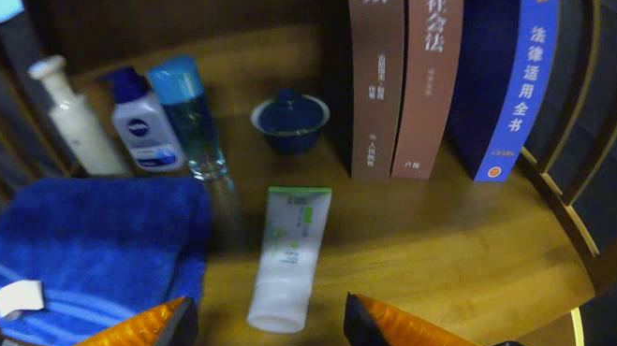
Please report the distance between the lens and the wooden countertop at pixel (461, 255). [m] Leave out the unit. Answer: 0.201
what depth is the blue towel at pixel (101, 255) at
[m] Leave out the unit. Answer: 0.175
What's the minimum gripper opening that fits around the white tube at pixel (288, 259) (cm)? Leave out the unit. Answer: 4.2
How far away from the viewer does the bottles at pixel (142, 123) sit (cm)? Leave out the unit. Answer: 27.4
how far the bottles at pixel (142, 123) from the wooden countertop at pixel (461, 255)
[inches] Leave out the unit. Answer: 12.3
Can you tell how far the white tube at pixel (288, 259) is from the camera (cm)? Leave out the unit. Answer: 21.8
